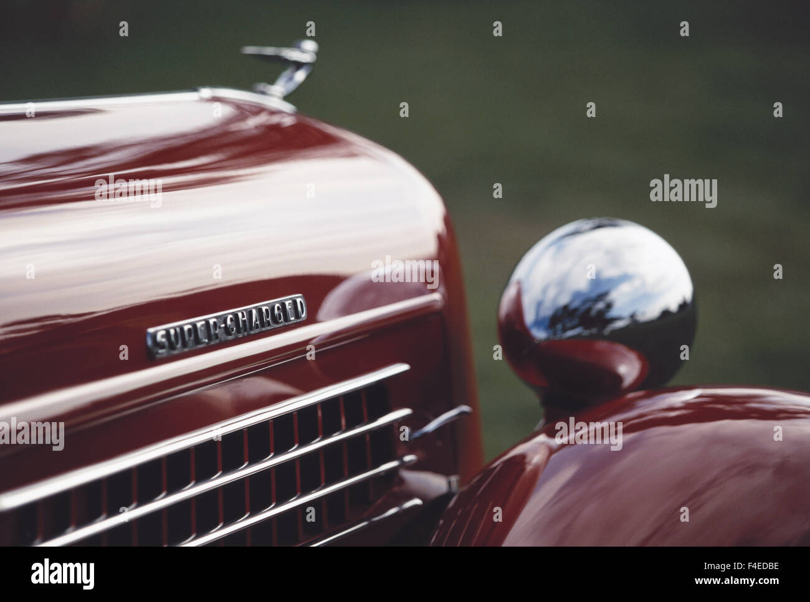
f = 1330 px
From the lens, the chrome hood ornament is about 1.84m away.
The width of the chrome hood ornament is 0.06m.
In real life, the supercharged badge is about 0.17m long.
